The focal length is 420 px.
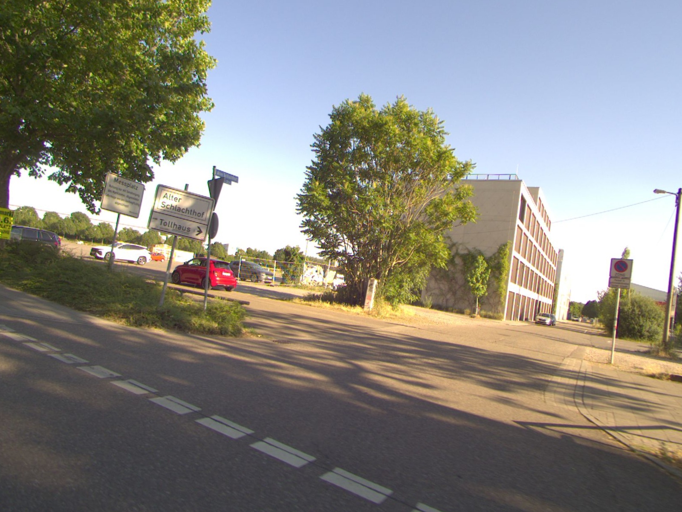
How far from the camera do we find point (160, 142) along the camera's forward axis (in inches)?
524

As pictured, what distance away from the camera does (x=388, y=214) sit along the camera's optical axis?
19.4 m

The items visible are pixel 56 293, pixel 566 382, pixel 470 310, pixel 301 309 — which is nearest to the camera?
pixel 566 382

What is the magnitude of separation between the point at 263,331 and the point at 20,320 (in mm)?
5139

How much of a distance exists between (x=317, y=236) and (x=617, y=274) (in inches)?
515

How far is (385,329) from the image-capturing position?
14.6 m

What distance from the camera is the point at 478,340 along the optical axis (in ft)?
49.9

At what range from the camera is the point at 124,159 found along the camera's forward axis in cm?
1243

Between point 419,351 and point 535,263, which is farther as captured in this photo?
point 535,263

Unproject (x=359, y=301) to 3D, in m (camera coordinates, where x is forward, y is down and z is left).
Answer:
(20.74, 2.16, -0.92)

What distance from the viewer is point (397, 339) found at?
1256 centimetres

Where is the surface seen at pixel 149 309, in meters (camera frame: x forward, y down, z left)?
(9.61, 1.16, 4.32)

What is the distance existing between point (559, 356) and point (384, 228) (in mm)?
9060

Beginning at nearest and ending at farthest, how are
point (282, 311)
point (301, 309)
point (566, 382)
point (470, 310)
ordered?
1. point (566, 382)
2. point (282, 311)
3. point (301, 309)
4. point (470, 310)

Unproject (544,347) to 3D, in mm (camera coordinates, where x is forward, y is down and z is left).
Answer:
(16163, 3425, -7948)

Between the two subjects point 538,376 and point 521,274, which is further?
point 521,274

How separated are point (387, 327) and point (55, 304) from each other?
33.3 ft

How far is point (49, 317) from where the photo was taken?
8.17 metres

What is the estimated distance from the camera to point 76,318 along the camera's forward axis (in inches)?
334

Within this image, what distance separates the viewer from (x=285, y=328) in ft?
39.7

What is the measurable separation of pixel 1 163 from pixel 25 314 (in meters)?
7.99

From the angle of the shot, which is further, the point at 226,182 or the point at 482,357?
the point at 482,357

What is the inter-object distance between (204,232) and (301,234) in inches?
486
